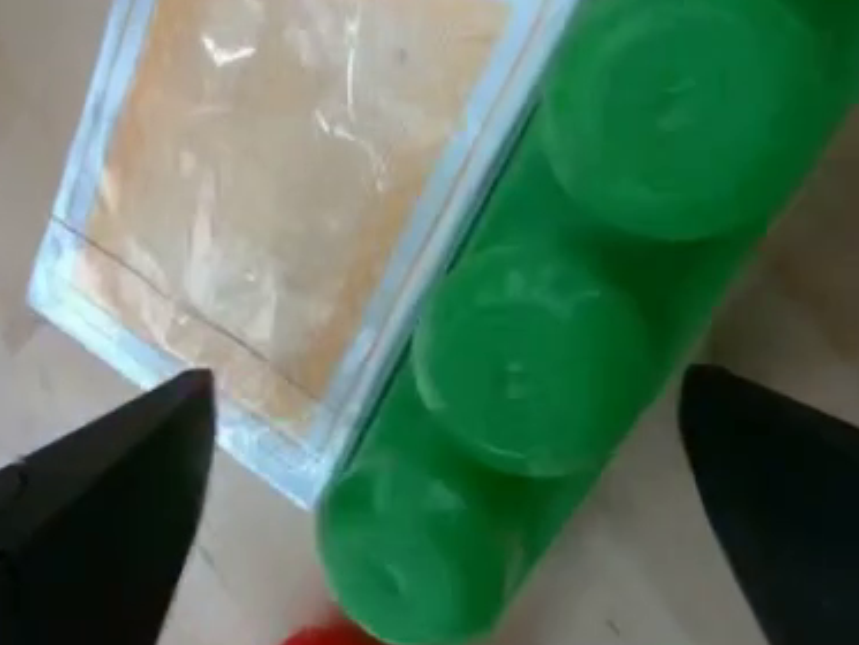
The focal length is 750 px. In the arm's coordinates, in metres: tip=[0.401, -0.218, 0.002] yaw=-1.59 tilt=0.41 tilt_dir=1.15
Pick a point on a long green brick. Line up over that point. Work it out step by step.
Long green brick: at (611, 240)
Where the gripper would land: (455, 397)
Offset right in the picture ≈ 0.022 m
Offset up in the picture ≈ 0.027 m
Picture right, in the arm's axes = (cos(yaw), sin(yaw)) = (cos(-1.59), sin(-1.59)) = (-0.019, -1.000)
Picture up, in the arm's axes = (-sin(yaw), cos(yaw)) = (1.000, -0.019)
Move = offset right × picture right + offset up × picture up = 0.022 × (-0.019, -1.000) + 0.027 × (1.000, -0.019) = (0.027, -0.023) m
Target = tip + move = (0.401, -0.218) + (0.027, -0.023) = (0.428, -0.241) m
Distance to move = √(0.027² + (-0.023)²) = 0.035 m
Lined up before the move (within 0.02 m)? 0.035 ≥ 0.02, so no
